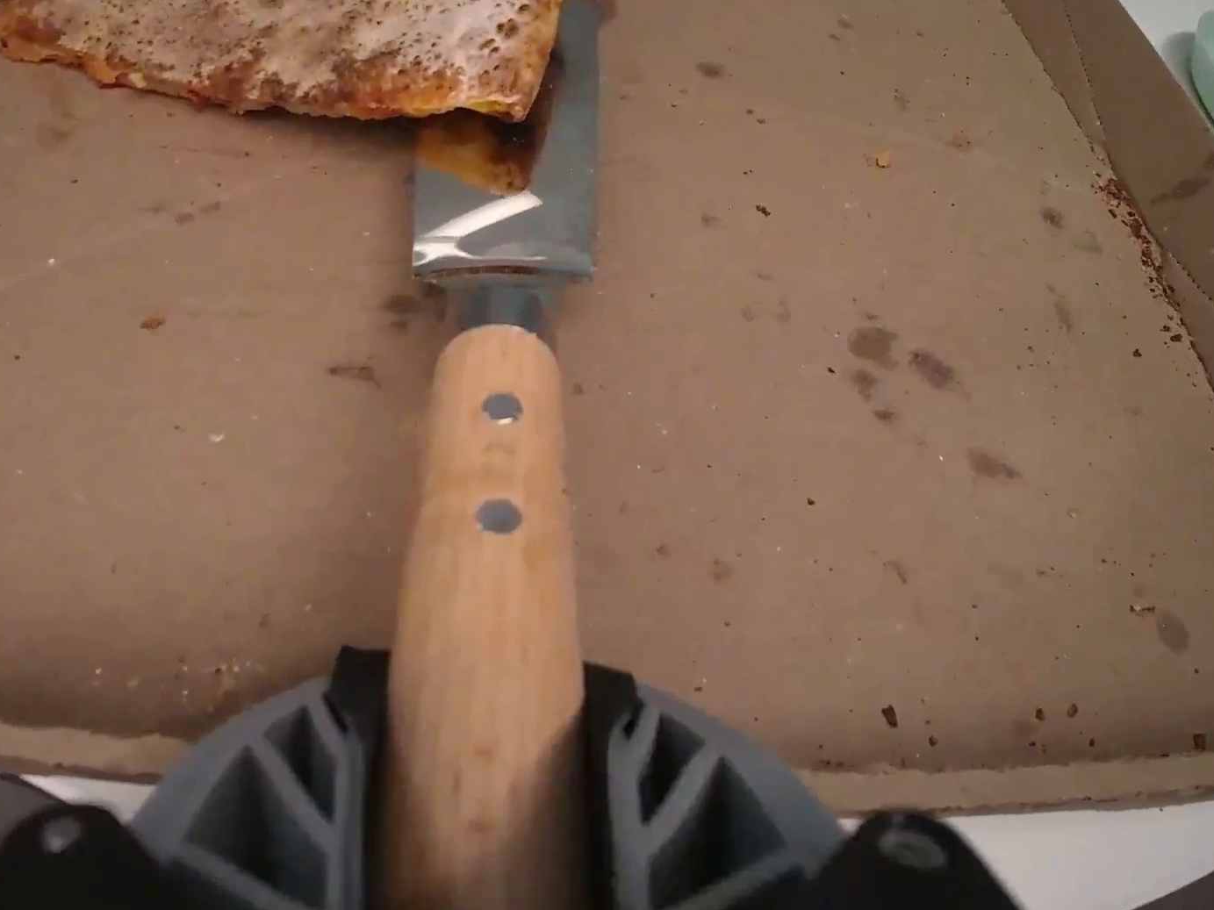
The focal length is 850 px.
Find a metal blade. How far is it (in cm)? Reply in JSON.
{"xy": [476, 227], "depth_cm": 19.9}
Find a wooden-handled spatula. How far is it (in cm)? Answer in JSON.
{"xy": [476, 832], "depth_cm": 8.9}
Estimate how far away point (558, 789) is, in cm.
9.4
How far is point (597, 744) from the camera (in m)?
0.094
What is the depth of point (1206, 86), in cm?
34.3
